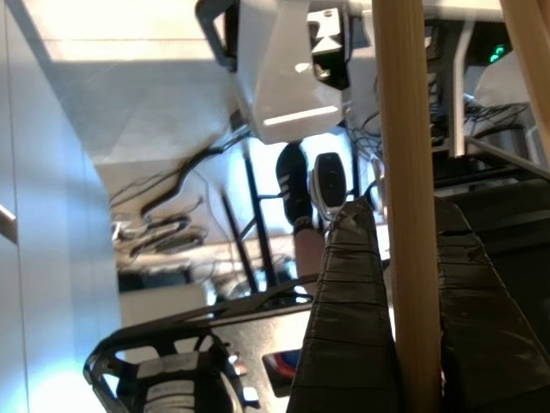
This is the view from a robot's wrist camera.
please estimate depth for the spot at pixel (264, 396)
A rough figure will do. 48cm
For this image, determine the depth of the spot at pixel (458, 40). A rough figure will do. 70cm
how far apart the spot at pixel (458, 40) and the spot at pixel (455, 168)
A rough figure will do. 18cm
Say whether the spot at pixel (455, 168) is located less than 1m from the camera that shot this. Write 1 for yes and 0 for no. 1
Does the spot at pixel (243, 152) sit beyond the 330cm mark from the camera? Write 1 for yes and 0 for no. 0
